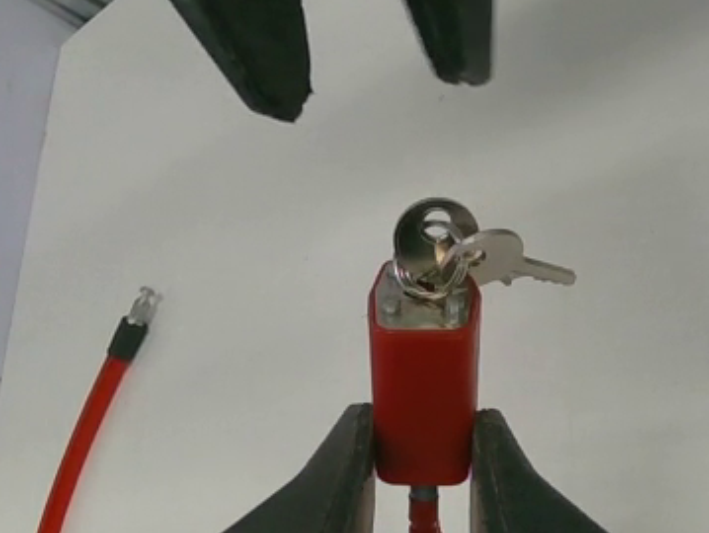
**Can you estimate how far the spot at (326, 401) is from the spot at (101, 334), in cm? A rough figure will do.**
About 24 cm

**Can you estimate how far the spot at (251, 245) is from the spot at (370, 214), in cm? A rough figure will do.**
About 9 cm

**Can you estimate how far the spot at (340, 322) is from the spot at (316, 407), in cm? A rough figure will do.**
About 4 cm

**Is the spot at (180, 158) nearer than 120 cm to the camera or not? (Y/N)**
Y

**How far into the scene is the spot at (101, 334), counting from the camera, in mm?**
About 543 mm

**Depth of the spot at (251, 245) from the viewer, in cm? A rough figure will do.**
About 45 cm

